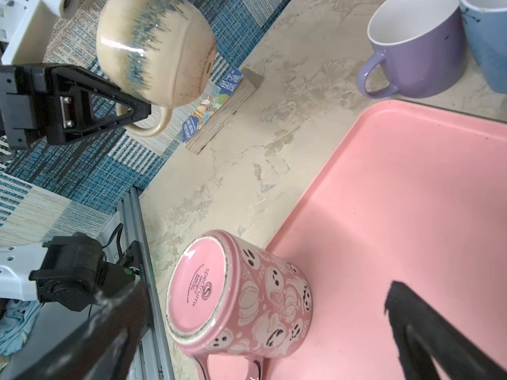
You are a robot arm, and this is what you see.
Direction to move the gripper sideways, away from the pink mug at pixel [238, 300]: right.
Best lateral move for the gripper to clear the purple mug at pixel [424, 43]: left.
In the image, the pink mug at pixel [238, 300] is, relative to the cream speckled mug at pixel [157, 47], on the right.
